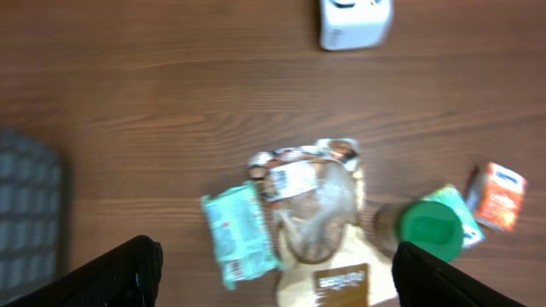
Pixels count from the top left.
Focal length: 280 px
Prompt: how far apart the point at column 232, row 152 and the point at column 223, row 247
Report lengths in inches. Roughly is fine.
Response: The estimated distance from the point at column 223, row 247 to the point at column 232, row 152 is 5 in.

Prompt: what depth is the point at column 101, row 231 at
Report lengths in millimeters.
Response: The point at column 101, row 231 lies at roughly 380 mm from the camera.

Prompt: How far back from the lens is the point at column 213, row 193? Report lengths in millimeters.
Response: The point at column 213, row 193 lies at roughly 387 mm from the camera.

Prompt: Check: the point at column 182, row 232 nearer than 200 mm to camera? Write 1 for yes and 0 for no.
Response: 0

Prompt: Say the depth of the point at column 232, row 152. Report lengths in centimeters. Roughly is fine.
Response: From the lens, the point at column 232, row 152 is about 40 cm away.

